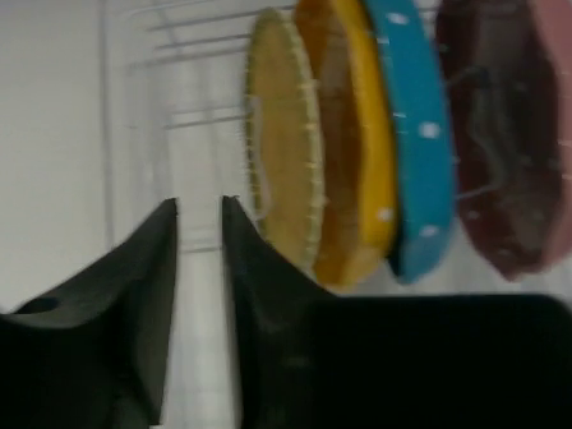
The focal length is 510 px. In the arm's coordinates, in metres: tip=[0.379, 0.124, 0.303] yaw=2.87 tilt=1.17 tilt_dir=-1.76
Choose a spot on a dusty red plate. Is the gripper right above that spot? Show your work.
Dusty red plate: pixel (513, 114)
Where the gripper would land: (277, 261)
Gap right in the image ≈ 0.151 m
Gap up in the image ≈ 0.074 m
Image right, in the arm's axes = (cos(yaw), sin(yaw)) = (cos(2.87), sin(2.87)) = (-0.963, 0.268)
Image up, in the arm's axes = (-sin(yaw), cos(yaw)) = (-0.268, -0.963)
Move = gap right × image right + gap up × image up = 0.151 × (-0.963, 0.268) + 0.074 × (-0.268, -0.963) = (-0.165, -0.031) m
New position = tip + move = (0.379, 0.124) + (-0.165, -0.031) = (0.214, 0.093) m
Distance to move = √((-0.165)² + (-0.031)²) = 0.168 m
Lined up (within 0.02 m)? 0.168 ≥ 0.02, so no
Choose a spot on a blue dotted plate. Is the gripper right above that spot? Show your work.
Blue dotted plate: pixel (409, 121)
Where the gripper would land: (277, 261)
Gap right in the image ≈ 0.077 m
Gap up in the image ≈ 0.048 m
Image right, in the arm's axes = (cos(yaw), sin(yaw)) = (cos(2.87), sin(2.87)) = (-0.963, 0.268)
Image up, in the arm's axes = (-sin(yaw), cos(yaw)) = (-0.268, -0.963)
Move = gap right × image right + gap up × image up = 0.077 × (-0.963, 0.268) + 0.048 × (-0.268, -0.963) = (-0.087, -0.026) m
New position = tip + move = (0.379, 0.124) + (-0.087, -0.026) = (0.292, 0.098) m
Distance to move = √((-0.087)² + (-0.026)²) = 0.091 m
Lined up (within 0.02 m)? 0.091 ≥ 0.02, so no
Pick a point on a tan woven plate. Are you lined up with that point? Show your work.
Tan woven plate: pixel (281, 141)
Where the gripper would land: (277, 261)
Gap right in the image ≈ 0.014 m
Gap up in the image ≈ 0.070 m
Image right, in the arm's axes = (cos(yaw), sin(yaw)) = (cos(2.87), sin(2.87)) = (-0.963, 0.268)
Image up, in the arm's axes = (-sin(yaw), cos(yaw)) = (-0.268, -0.963)
Move = gap right × image right + gap up × image up = 0.014 × (-0.963, 0.268) + 0.070 × (-0.268, -0.963) = (-0.032, -0.064) m
New position = tip + move = (0.379, 0.124) + (-0.032, -0.064) = (0.347, 0.060) m
Distance to move = √((-0.032)² + (-0.064)²) = 0.072 m
Lined up (within 0.02 m)? 0.072 ≥ 0.02, so no
